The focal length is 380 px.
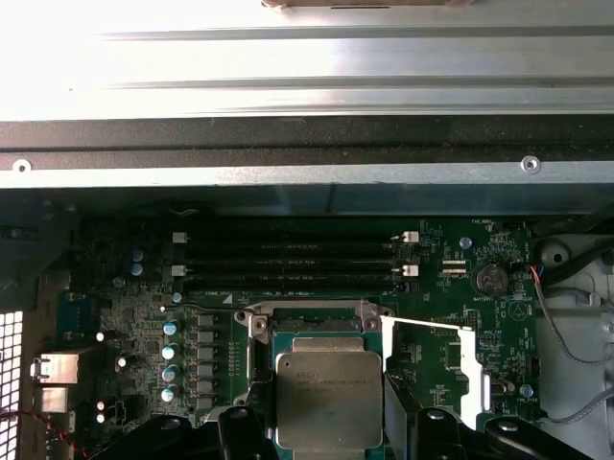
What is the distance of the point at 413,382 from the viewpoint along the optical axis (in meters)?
0.240

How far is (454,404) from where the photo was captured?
23.9 centimetres

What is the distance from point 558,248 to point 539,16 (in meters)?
0.173

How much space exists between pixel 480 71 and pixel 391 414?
0.255m

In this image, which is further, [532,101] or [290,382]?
[532,101]

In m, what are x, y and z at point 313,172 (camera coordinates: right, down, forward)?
(0.002, -0.016, 0.101)

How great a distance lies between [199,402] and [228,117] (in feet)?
0.646

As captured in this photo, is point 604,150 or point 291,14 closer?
point 604,150

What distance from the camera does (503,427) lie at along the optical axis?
99 millimetres

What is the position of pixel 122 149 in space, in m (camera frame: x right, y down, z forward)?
(-0.050, -0.023, 0.102)

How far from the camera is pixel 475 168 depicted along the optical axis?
100mm

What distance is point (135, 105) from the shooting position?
0.926ft

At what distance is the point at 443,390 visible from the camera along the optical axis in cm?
24.0

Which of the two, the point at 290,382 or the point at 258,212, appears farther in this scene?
the point at 258,212

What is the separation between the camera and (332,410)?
14.3 cm

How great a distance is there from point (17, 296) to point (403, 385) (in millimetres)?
207

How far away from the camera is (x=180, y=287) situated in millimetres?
242

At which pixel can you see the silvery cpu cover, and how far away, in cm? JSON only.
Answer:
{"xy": [469, 368], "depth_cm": 19.3}
